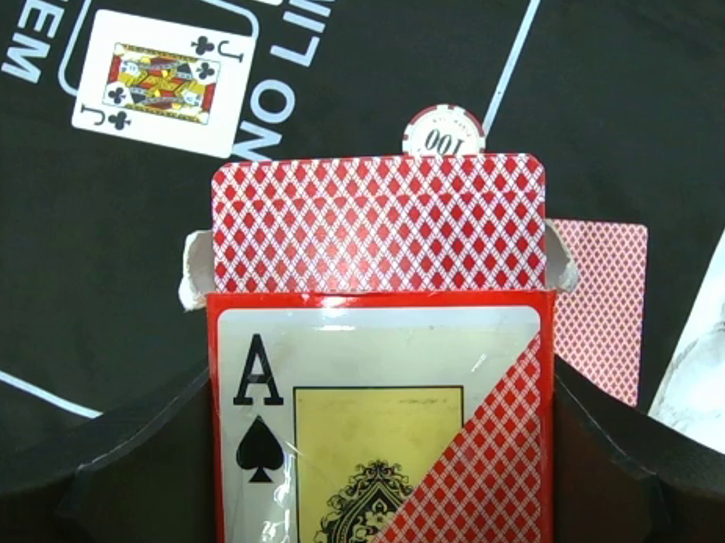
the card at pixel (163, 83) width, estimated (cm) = 6.3
